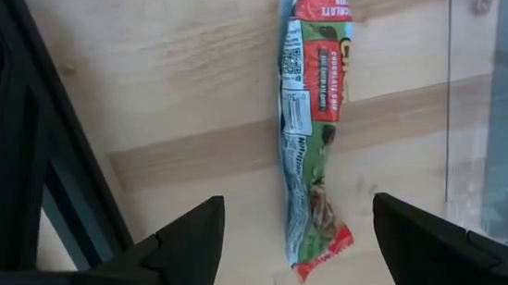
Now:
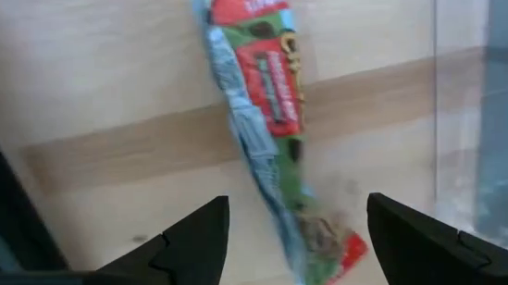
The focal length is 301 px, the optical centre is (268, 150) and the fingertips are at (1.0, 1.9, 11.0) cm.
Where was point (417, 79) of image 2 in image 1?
[434, 100]
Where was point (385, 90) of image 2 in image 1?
[406, 109]
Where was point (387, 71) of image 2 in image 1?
[408, 94]
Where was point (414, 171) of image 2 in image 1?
[428, 177]
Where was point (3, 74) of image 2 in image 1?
[101, 94]
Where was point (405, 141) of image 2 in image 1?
[421, 151]
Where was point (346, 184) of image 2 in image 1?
[369, 188]
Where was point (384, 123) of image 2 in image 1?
[404, 136]
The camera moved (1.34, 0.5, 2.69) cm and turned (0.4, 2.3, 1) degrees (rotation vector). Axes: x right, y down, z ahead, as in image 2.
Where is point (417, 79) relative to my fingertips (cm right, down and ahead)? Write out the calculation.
Match in image 1: (434, 100)
Lens distortion: small
Without the rotation = (434, 100) rotated by (-0.4, -2.3, -1) degrees = (418, 100)
Parallax in y = 100 - 79 = 21 px
Pixels from centre = 100 - 150 = -50 px
Depth = (focal length · move down - pixels from centre · move ahead) / parallax = (301 · 0.5 - (-50) · 2.69) / 21 = (150.5 - (-134.5)) / 21 = 285 / 21 = 13.6 cm
Right of the camera = (x - centre x) · depth / focal length = (417 - 268) · 13.6 / 301 = 6.7 cm
Down from the camera = (y - centre y) · depth / focal length = (79 - 150) · 13.6 / 301 = -3.2 cm
Offset = (right, down, depth) - fingertips = (6.7, -3.2, 13.6) - (1.0, 1.9, 11.0) = (5.7, -5.1, 2.6) cm
If I closed now, would that point be between the fingertips? no
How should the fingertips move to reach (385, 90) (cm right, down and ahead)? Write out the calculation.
Match in image 1: (406, 109)
Lens distortion: small
Without the rotation = (406, 109) rotated by (-0.4, -2.3, -1) degrees = (391, 110)
Parallax in y = 110 - 90 = 20 px
Pixels from centre = 110 - 150 = -40 px
Depth = (focal length · move down - pixels from centre · move ahead) / parallax = (301 · 0.5 - (-40) · 2.69) / 20 = (150.5 - (-107.6)) / 20 = 258.1 / 20 = 12.9 cm
Right of the camera = (x - centre x) · depth / focal length = (385 - 268) · 12.9 / 301 = 5.0 cm
Down from the camera = (y - centre y) · depth / focal length = (90 - 150) · 12.9 / 301 = -2.6 cm
Offset = (right, down, depth) - fingertips = (5.0, -2.6, 12.9) - (1.0, 1.9, 11.0) = (4.0, -4.5, 1.9) cm
If I closed now, would that point be between the fingertips? no
